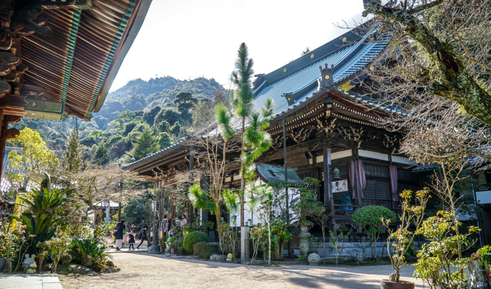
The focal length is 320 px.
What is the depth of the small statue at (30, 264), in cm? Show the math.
Edges: (27, 253), (27, 273)
Real size ≈ 37.0 cm
Apparent size = 273 − 253 = 20 px
Depth = focal length × real size / apparent size = 320 × 37.0 / 20 = 592.0 cm
